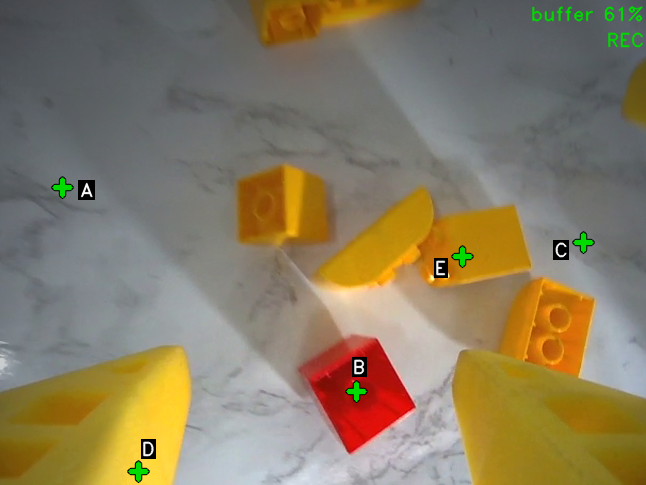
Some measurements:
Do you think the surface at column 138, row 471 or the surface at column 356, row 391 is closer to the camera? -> the surface at column 138, row 471
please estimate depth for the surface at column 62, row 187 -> 7.6 in
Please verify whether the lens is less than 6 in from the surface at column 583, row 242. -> no
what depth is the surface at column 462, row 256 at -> 7.5 in
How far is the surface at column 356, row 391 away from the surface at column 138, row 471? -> 4.0 in
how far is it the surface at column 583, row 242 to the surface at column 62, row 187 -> 10.9 in
